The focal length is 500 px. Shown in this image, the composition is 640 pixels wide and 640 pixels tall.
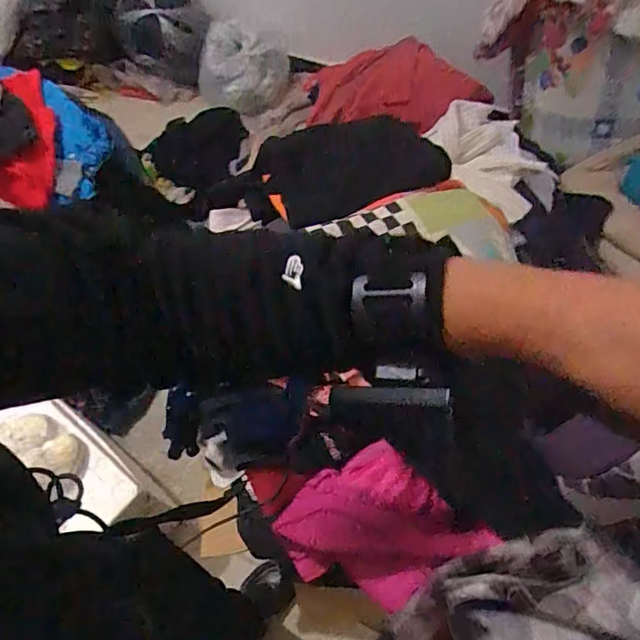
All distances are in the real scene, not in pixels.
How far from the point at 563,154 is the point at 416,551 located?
4.130 ft

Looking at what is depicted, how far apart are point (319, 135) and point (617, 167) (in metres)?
1.033

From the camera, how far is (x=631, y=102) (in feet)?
4.489

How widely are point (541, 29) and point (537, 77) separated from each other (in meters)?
0.126

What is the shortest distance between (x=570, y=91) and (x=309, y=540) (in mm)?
1371

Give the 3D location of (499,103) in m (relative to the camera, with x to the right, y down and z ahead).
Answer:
(0.553, -0.669, 1.548)

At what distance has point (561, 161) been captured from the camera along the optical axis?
4.934 ft

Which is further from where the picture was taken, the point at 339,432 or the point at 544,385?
the point at 339,432

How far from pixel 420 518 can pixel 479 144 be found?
38.58 inches

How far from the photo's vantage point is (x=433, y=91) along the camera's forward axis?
1.372 m

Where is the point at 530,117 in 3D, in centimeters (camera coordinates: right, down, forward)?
(62.2, -59.9, 148.1)

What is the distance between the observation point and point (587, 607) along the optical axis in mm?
299

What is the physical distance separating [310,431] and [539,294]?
0.601 meters

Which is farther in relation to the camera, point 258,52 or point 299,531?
point 258,52

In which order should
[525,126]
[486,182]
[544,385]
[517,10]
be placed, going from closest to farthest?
1. [544,385]
2. [486,182]
3. [517,10]
4. [525,126]

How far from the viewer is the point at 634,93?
1.357 metres

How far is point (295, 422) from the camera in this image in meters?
0.760

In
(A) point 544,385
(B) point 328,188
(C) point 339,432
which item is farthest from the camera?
(B) point 328,188

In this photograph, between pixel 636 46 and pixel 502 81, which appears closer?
pixel 636 46

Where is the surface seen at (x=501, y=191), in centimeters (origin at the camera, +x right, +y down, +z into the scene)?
(44.3, -31.3, 122.3)

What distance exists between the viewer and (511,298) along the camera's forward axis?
8.04 inches

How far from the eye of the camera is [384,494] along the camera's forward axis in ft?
2.279

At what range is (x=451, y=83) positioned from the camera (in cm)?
135.4
